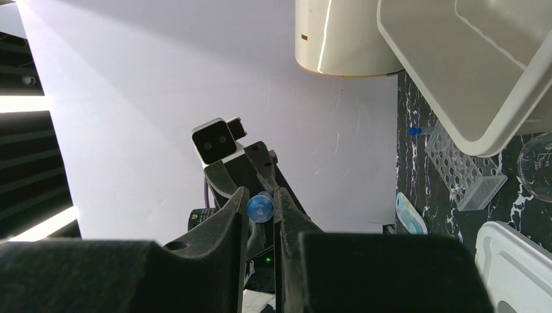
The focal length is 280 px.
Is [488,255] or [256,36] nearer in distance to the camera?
[488,255]

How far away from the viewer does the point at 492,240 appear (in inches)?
15.46

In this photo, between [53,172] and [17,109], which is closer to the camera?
[17,109]

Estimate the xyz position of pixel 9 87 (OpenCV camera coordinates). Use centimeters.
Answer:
(-187.8, -50.8, 196.5)

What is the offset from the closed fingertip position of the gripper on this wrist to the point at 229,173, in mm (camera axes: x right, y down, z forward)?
(-39, -3, 135)

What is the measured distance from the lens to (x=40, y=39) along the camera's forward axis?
0.73 metres

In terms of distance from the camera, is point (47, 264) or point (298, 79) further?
point (298, 79)

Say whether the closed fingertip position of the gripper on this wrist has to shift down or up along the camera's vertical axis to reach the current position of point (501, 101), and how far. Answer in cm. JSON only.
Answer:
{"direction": "up", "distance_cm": 7.0}

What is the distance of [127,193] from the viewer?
0.83m

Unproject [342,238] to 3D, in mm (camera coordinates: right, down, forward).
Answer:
(8, 10, 34)

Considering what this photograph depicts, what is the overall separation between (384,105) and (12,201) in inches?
94.86

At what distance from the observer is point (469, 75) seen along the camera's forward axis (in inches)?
11.33

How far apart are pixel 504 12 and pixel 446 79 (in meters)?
0.16

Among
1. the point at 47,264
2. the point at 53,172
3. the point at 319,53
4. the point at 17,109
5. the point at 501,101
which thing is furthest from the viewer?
the point at 53,172

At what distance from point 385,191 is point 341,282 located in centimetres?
85.1

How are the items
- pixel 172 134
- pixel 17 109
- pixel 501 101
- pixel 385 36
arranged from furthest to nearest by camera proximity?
pixel 17 109, pixel 172 134, pixel 385 36, pixel 501 101

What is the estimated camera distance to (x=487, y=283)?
40.0cm

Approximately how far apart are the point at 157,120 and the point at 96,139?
19.0cm

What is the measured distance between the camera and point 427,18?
1.252 ft

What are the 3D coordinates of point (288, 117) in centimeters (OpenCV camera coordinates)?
(3.3, -11.5, 76.9)

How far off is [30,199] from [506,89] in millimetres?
2687

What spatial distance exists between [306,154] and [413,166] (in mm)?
278

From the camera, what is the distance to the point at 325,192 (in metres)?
0.82

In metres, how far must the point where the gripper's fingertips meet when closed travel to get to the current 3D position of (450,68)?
0.27

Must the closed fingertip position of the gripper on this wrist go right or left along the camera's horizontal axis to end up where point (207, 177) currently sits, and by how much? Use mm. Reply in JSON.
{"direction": "left", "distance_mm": 61}

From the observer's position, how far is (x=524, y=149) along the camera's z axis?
34.1cm

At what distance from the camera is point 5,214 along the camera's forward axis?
1.84 metres
